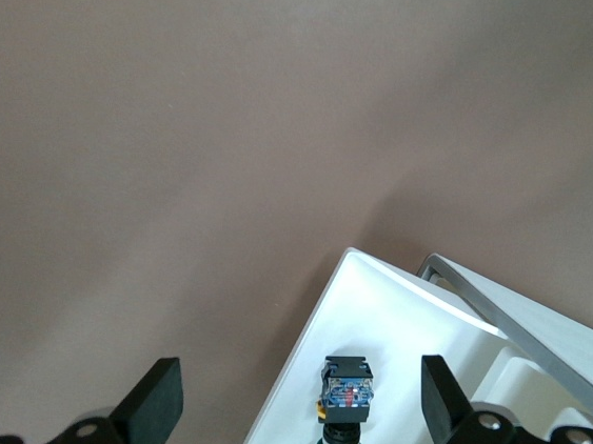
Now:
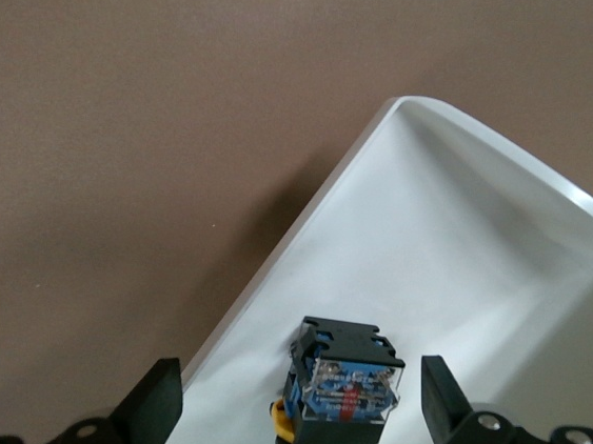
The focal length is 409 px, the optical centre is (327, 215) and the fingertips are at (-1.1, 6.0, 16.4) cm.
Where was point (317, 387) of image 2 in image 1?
[331, 391]
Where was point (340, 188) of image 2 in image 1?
[330, 294]
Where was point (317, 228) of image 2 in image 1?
[323, 315]
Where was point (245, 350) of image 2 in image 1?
[298, 377]
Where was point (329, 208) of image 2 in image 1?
[327, 305]
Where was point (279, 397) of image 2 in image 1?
[319, 399]
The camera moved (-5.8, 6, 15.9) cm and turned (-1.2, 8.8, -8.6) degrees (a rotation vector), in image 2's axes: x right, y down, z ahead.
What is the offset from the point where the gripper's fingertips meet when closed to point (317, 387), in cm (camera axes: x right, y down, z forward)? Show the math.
Match in image 1: (331, 391)
Lens distortion: small
Corrected for the turn = (331, 391) rotated by (1.2, -8.8, 8.6) degrees = (242, 377)
Disparity in x = 242 − 317 = -75 px
Pixels from centre = 242 − 327 = -85 px
Depth = (focal length × move right − pixels from centre × move ahead) / disparity = (409 × (-5.8) − (-85) × 15.9) / (-75) = (-2372.2 − (-1351.5)) / (-75) = -1020.7 / (-75) = 13.6 cm
Right of the camera = (x − centre x) × depth / focal length = (317 − 327) × 13.6 / 409 = -0.3 cm
Down from the camera = (y − centre y) × depth / focal length = (387 − 215) × 13.6 / 409 = 5.7 cm
From the fingertips = (right, down, depth) − fingertips = (-0.3, 5.7, 13.6) − (-1.1, 6.0, 16.4) = (0.8, -0.3, -2.8) cm
Would the fingertips close on that exact spot? maybe
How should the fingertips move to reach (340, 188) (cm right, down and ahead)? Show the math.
Match in image 1: (330, 294)
Lens distortion: small
Corrected for the turn = (330, 294) rotated by (1.2, -8.8, 8.6) degrees = (256, 281)
Disparity in y = 281 − 188 = 93 px
Pixels from centre = 281 − 215 = 66 px
Depth = (focal length × move down − pixels from centre × move ahead) / disparity = (409 × 6 − 66 × 15.9) / 93 = (2454 − 1049.4) / 93 = 1404.6 / 93 = 15.1 cm
Right of the camera = (x − centre x) × depth / focal length = (340 − 327) × 15.1 / 409 = 0.5 cm
Down from the camera = (y − centre y) × depth / focal length = (188 − 215) × 15.1 / 409 = -1.0 cm
From the fingertips = (right, down, depth) − fingertips = (0.5, -1.0, 15.1) − (-1.1, 6.0, 16.4) = (1.6, -7.0, -1.3) cm
Would the fingertips close on that exact spot? no
